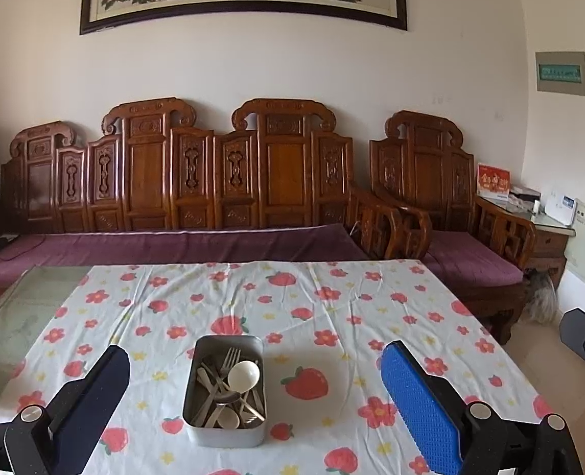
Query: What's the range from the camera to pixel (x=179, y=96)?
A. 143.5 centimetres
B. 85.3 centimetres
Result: A
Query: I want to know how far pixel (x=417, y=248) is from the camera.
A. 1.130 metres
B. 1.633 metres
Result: A
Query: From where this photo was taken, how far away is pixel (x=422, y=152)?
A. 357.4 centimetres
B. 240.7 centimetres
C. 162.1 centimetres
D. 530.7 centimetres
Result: C
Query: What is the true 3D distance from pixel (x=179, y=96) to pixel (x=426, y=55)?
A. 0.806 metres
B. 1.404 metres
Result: B
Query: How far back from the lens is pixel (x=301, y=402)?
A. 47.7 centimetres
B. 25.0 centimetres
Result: A
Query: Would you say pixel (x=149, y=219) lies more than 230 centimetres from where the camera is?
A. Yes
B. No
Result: B
